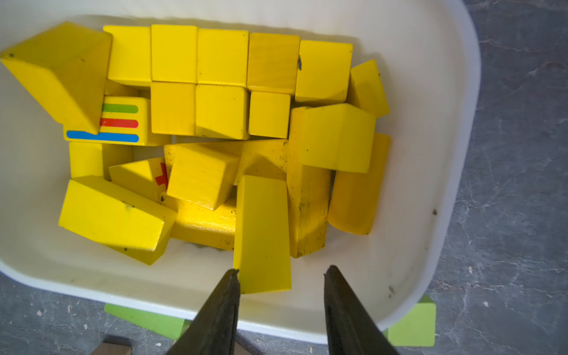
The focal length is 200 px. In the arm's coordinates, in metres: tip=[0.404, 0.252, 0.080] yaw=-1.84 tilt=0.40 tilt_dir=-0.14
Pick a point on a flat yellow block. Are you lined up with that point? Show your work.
Flat yellow block: at (261, 233)
Going straight down, the gripper lands at: (281, 273)
Gap right in the picture ≈ -0.011 m
Gap up in the picture ≈ 0.019 m
Picture right, in the arm's axes = (cos(yaw), sin(yaw)) = (cos(-1.84), sin(-1.84)) = (-0.266, -0.964)
Picture up, in the arm's axes = (-sin(yaw), cos(yaw)) = (0.964, -0.266)
Move = gap right * picture right + gap up * picture up = -0.011 * (-0.266, -0.964) + 0.019 * (0.964, -0.266) = (0.021, 0.006) m
New position = tip + move = (0.404, 0.252) + (0.021, 0.006) = (0.425, 0.258) m
Distance to move = sqrt(0.021^2 + 0.006^2) = 0.022 m
Lined up (within 0.02 m)? 0.022 >= 0.02, so no
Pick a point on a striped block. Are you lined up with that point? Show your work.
Striped block: at (120, 123)
Going straight down, the gripper lands at: (281, 273)
Gap right in the picture ≈ -0.105 m
Gap up in the picture ≈ 0.077 m
Picture right, in the arm's axes = (cos(yaw), sin(yaw)) = (cos(-1.84), sin(-1.84)) = (-0.266, -0.964)
Picture up, in the arm's axes = (-sin(yaw), cos(yaw)) = (0.964, -0.266)
Move = gap right * picture right + gap up * picture up = -0.105 * (-0.266, -0.964) + 0.077 * (0.964, -0.266) = (0.102, 0.081) m
New position = tip + move = (0.404, 0.252) + (0.102, 0.081) = (0.506, 0.333) m
Distance to move = sqrt(0.102^2 + 0.081^2) = 0.130 m
Lined up (within 0.02 m)? 0.130 >= 0.02, so no
